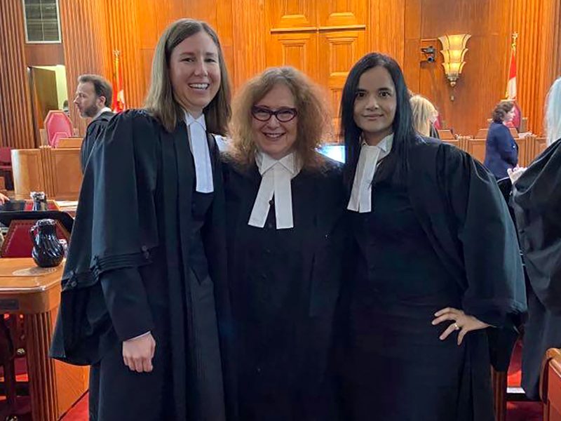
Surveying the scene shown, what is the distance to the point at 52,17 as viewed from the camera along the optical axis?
11320 mm

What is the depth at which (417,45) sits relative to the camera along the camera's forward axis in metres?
10.7

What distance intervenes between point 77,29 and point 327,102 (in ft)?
31.9

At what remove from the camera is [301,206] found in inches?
81.0

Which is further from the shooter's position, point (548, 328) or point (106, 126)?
point (548, 328)

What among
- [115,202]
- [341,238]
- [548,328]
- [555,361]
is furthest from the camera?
[548,328]

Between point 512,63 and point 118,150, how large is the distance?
9931 millimetres

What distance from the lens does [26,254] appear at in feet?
11.5

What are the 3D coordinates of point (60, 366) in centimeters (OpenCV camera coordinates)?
(-114, 81, 292)

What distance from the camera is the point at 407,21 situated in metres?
10.7

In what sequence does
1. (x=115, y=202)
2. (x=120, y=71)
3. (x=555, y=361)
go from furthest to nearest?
(x=120, y=71)
(x=115, y=202)
(x=555, y=361)

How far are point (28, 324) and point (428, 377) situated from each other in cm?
188

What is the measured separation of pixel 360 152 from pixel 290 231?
1.23ft

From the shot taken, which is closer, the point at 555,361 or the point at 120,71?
the point at 555,361

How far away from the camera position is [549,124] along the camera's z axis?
246 cm

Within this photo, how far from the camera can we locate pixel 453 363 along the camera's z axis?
1.92 m

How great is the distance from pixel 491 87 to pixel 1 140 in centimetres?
972

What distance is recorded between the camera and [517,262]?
6.16ft

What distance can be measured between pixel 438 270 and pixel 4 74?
38.1 ft

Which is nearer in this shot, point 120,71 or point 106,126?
point 106,126

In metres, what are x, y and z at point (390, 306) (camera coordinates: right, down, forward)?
(0.38, 0.33, 1.93)

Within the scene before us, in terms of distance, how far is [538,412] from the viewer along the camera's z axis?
3057mm

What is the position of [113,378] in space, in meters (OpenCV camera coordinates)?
(-0.52, 0.52, 1.74)
